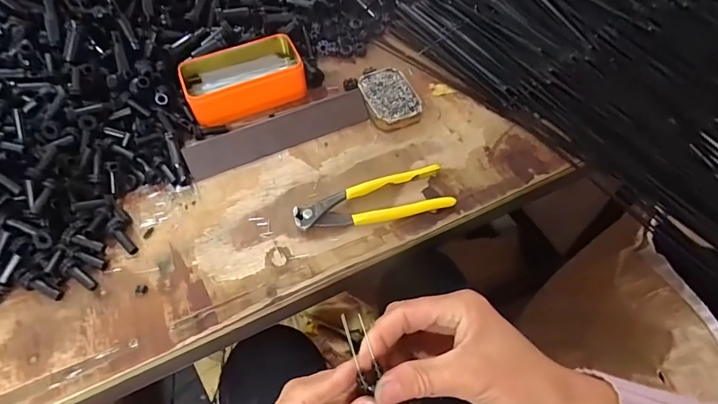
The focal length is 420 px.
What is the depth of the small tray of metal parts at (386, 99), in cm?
51.8
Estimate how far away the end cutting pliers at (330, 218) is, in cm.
44.4
